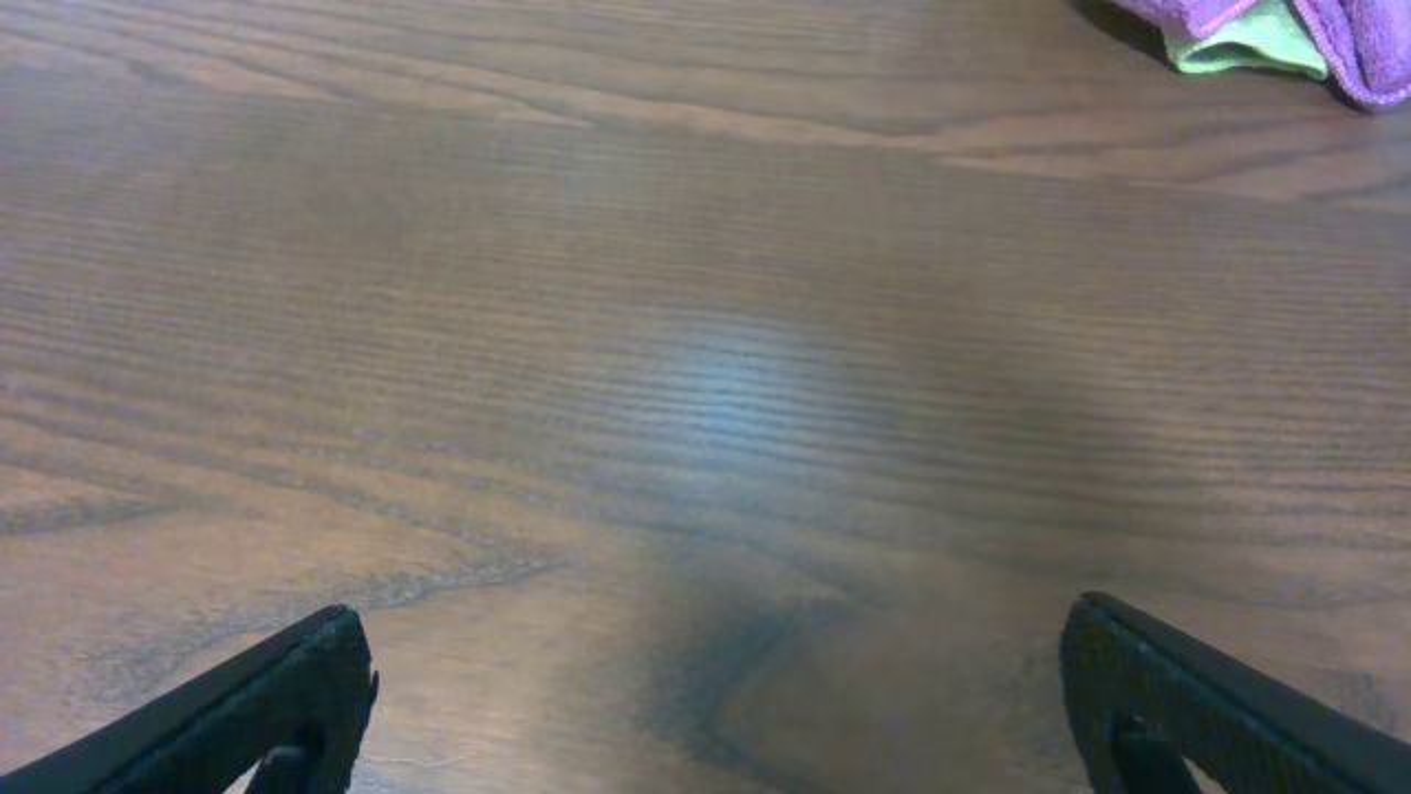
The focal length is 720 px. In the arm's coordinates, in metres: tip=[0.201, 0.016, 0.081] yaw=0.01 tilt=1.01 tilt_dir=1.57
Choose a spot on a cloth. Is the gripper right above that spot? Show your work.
Cloth: at (1262, 40)
Where the gripper would land: (692, 747)
Error right in the image: about 0.238 m
Error up in the image: about 0.269 m
Image right, in the arm's axes = (cos(yaw), sin(yaw)) = (cos(0.01), sin(0.01)) = (1.000, 0.010)
Image up, in the arm's axes = (-sin(yaw), cos(yaw)) = (-0.010, 1.000)
Move = error right * image right + error up * image up = 0.238 * (1.000, 0.010) + 0.269 * (-0.010, 1.000) = (0.235, 0.271) m
Target = tip + move = (0.201, 0.016) + (0.235, 0.271) = (0.436, 0.287) m
Length of the move = sqrt(0.235^2 + 0.271^2) = 0.359 m
Lined up (within 0.02 m)? 0.359 >= 0.02, so no
